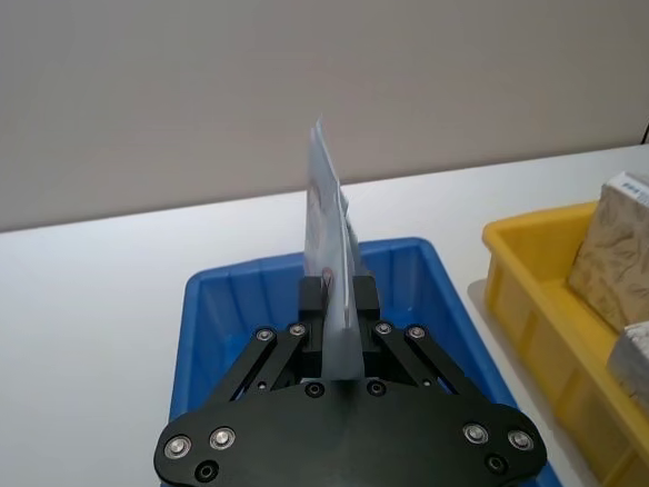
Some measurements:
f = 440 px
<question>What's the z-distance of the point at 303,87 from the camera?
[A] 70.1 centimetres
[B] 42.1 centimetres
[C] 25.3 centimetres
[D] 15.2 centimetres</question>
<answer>B</answer>
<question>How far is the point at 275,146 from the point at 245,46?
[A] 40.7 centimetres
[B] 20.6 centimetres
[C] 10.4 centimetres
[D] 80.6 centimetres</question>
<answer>C</answer>
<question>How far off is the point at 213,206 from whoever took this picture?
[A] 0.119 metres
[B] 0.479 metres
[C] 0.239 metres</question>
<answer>B</answer>
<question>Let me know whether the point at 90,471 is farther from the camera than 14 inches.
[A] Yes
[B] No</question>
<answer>B</answer>
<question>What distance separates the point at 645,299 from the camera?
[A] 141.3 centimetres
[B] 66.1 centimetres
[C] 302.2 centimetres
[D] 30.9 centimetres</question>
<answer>D</answer>
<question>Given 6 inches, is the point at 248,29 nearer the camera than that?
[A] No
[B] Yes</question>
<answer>A</answer>
